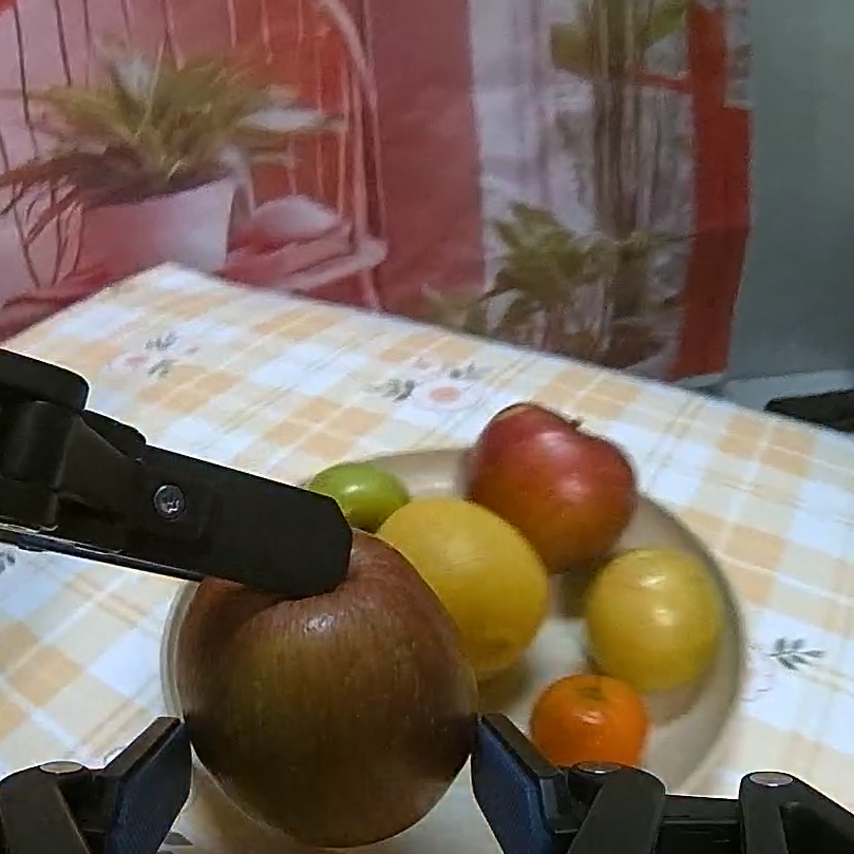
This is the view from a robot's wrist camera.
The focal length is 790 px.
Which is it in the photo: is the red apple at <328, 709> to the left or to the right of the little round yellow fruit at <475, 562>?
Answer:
left
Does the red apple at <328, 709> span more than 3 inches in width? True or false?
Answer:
false
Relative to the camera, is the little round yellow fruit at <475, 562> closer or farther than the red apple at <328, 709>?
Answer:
farther
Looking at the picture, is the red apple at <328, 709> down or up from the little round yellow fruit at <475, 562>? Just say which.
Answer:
down
